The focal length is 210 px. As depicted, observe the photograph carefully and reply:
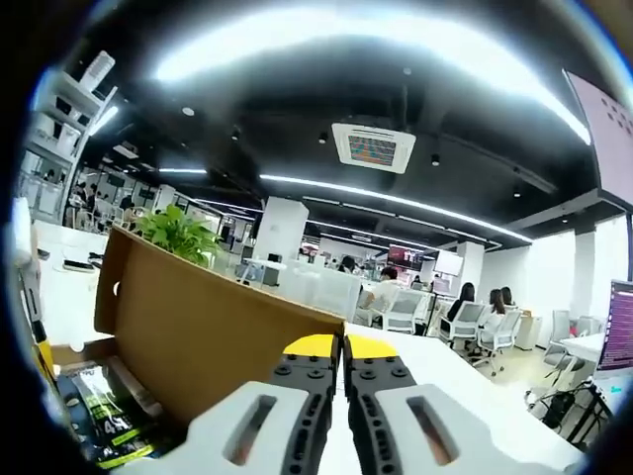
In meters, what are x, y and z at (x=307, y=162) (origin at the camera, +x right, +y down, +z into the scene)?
(-0.426, -1.354, 3.368)

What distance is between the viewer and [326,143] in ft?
9.100

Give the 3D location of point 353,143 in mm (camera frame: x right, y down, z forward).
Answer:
(268, -1213, 2369)

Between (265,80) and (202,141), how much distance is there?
6.817ft

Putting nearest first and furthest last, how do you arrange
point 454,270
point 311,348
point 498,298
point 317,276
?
point 311,348 → point 317,276 → point 498,298 → point 454,270

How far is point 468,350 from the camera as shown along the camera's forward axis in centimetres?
260.8

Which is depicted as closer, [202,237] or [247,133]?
[202,237]

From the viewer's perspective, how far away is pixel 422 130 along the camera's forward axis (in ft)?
6.739

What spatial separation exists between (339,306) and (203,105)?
3.085 meters

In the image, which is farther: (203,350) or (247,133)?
(247,133)

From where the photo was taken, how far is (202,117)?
2291 millimetres

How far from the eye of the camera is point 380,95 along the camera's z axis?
1.717 metres

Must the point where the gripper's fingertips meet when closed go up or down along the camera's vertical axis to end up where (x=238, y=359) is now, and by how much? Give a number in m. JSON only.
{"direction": "down", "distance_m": 0.038}

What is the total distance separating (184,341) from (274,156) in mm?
3670

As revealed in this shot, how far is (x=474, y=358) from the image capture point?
233.3 centimetres

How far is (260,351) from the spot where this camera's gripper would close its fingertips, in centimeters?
6.8

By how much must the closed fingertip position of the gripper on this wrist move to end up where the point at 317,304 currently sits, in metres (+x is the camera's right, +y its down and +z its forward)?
(-0.087, 0.285, 0.966)

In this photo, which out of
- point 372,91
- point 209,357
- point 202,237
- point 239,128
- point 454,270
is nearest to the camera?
point 209,357

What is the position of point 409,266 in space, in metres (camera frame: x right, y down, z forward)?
(1.287, 0.412, 3.252)

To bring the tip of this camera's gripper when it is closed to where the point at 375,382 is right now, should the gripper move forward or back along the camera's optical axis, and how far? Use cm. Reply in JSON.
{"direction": "back", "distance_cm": 6.4}

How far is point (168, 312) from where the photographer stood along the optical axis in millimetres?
149

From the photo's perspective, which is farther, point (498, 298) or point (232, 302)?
point (498, 298)

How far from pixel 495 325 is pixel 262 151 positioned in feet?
14.739

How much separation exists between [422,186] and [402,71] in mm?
2256

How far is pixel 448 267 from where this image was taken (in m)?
3.129

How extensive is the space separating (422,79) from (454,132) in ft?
2.697

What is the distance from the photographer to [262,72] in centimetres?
156.2
